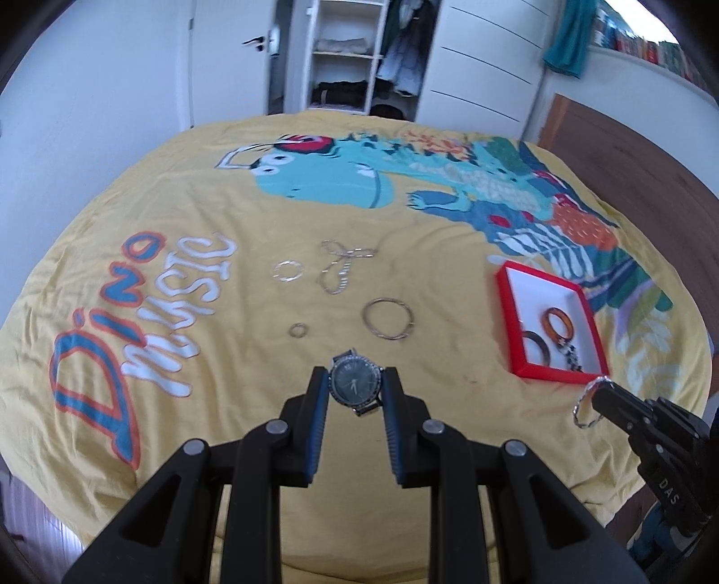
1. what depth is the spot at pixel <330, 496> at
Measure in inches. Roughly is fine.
~8 inches.
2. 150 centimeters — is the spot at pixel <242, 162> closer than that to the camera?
Yes.
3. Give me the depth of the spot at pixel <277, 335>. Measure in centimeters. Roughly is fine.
~32 centimeters.
